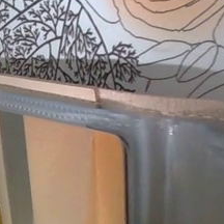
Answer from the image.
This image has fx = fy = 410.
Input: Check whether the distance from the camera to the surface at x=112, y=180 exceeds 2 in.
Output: Yes.
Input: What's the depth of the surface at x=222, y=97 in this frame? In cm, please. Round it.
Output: 8 cm.
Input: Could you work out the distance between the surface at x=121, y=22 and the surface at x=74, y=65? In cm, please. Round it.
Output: 2 cm.
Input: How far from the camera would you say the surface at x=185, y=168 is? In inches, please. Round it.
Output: 3 in.
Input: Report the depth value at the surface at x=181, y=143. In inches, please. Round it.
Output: 3 in.
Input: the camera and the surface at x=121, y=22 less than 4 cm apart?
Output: No.
